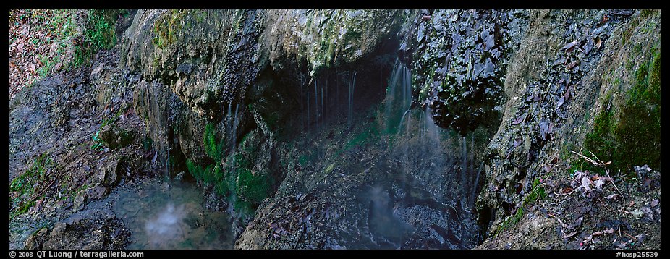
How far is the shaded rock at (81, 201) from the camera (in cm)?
725.0
